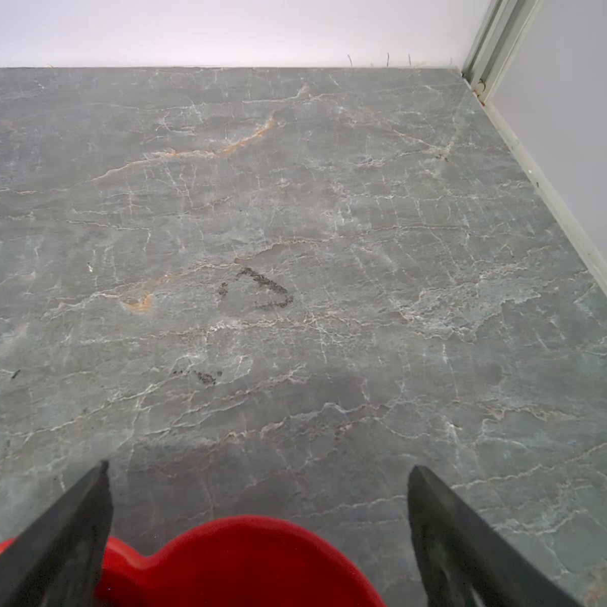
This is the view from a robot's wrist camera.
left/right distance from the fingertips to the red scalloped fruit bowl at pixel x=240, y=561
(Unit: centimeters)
left: 0.4 cm
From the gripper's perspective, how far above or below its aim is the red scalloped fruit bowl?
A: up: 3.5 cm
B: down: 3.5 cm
B
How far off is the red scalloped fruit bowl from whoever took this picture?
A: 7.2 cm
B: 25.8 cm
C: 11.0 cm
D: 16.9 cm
C
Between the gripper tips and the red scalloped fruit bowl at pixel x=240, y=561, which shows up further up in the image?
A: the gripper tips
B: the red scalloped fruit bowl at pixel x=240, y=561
A
